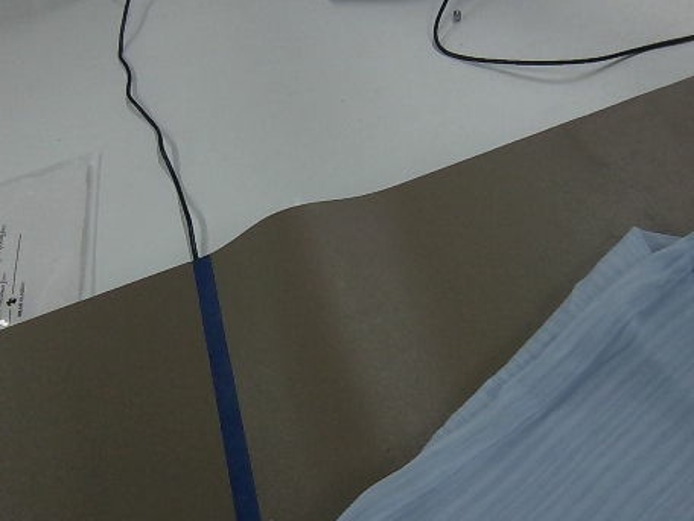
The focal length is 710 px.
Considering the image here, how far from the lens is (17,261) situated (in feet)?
1.79

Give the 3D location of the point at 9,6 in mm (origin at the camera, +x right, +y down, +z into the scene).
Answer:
(-372, -280, 787)

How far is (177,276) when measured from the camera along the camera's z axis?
0.36 meters

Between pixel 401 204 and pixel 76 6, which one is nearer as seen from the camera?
pixel 401 204

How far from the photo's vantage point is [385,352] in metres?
0.31

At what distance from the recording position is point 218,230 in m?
0.52

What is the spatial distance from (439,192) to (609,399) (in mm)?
131

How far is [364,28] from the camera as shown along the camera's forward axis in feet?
2.03

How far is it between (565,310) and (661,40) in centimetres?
33.0

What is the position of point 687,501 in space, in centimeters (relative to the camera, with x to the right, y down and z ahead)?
(11.9, 8.5, 24.6)

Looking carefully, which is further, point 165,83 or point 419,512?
point 165,83

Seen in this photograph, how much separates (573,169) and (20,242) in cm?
42.3

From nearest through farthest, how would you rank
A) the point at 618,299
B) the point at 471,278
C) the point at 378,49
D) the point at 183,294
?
the point at 618,299 → the point at 471,278 → the point at 183,294 → the point at 378,49

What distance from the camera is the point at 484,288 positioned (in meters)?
0.32

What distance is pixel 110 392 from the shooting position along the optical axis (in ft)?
1.08

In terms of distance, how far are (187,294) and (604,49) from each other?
377mm

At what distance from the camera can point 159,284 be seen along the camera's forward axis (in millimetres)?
360

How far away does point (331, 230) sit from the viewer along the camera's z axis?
0.35 meters

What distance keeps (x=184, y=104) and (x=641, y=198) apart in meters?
0.41

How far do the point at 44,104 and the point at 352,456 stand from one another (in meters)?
0.52

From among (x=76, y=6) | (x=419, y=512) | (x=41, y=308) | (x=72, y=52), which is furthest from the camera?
(x=76, y=6)

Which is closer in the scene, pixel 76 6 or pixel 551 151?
pixel 551 151

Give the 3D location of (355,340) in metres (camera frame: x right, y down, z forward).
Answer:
(0.004, 0.036, 0.315)
